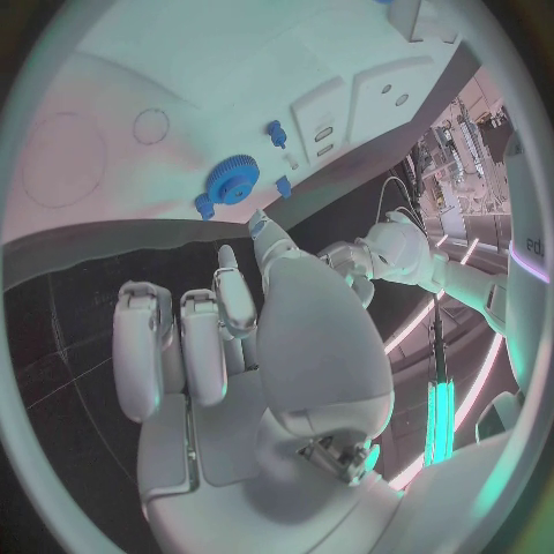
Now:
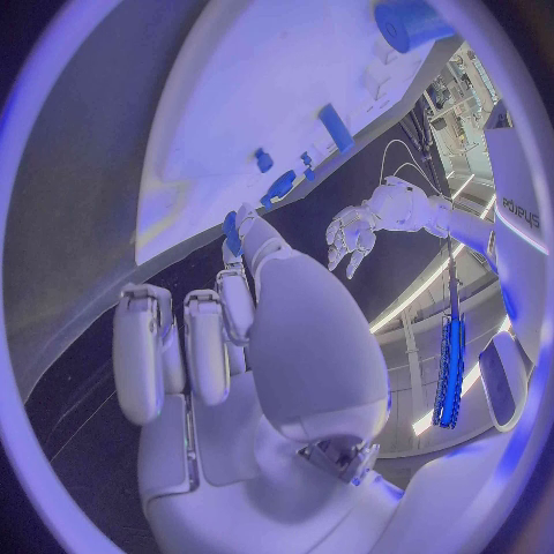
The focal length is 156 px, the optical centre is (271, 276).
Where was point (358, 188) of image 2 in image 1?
[340, 235]
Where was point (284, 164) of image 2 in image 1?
[236, 125]
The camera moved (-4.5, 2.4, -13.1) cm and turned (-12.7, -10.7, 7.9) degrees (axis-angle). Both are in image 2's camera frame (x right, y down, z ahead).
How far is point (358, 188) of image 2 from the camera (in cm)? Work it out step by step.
Match in image 1: (340, 235)
Lens distortion: too large to triangulate
Depth by eye: about 68.7 cm
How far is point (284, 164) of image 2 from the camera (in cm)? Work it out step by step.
Match in image 1: (236, 125)
Lens distortion: too large to triangulate
Depth by eye: about 21.3 cm
